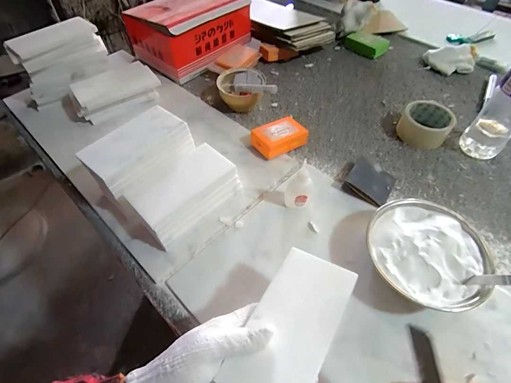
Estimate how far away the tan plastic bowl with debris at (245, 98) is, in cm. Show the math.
Endpoints: (216, 82), (266, 82)
Physical span ≈ 10.7 cm
Span in pixels = 266 - 216 = 50 px
Focal length ≈ 290 px
Distance from the camera = focal length * physical span / span in pixels = 290 * 10.7 / 50 = 62.1 cm
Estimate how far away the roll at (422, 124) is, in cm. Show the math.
Endpoints: (401, 113), (448, 135)
Physical span ≈ 9.9 cm
Span in pixels = sqrt((448 - 401)^2 + (135 - 113)^2) = 52 px
Distance from the camera = focal length * physical span / span in pixels = 290 * 9.9 / 52 = 55.2 cm
